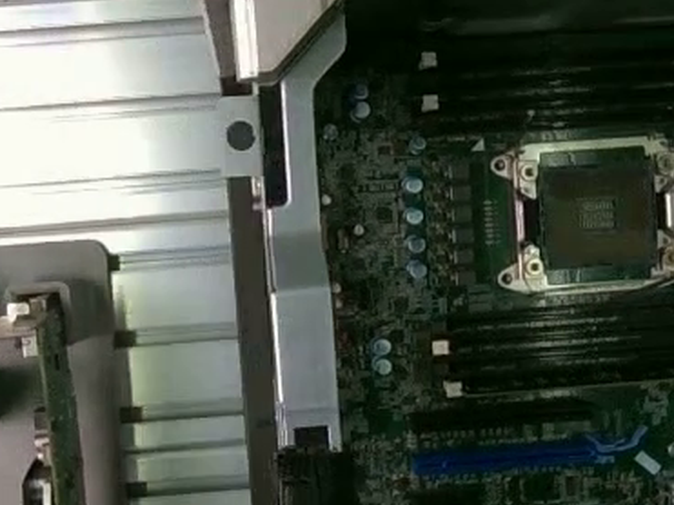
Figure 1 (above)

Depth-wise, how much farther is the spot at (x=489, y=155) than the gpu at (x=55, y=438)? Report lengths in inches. 3 inches.
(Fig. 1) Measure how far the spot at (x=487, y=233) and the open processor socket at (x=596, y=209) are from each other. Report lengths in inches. 2 inches.
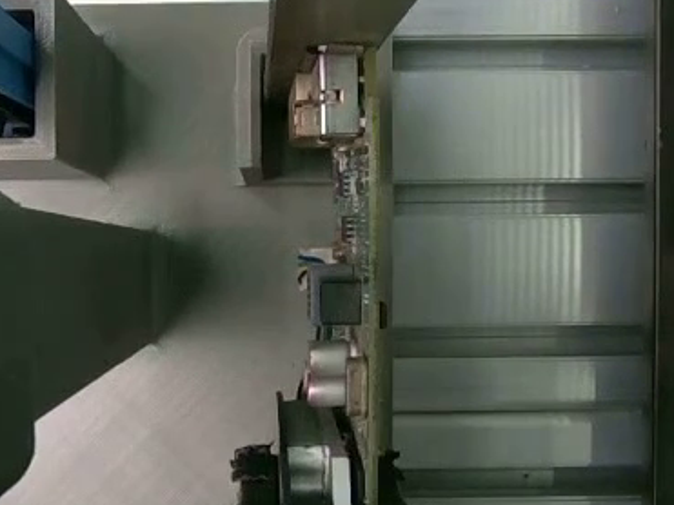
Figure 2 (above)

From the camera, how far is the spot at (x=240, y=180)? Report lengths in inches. 8 inches.
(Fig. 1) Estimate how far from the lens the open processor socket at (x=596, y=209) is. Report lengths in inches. 14 inches.
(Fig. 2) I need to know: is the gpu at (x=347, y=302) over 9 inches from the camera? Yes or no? No.
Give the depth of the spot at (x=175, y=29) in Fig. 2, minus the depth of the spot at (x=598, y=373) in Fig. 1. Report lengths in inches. -7 inches.
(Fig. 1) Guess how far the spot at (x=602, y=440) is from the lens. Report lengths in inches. 14 inches.
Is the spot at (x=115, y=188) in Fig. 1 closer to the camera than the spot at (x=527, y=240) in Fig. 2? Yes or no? No.
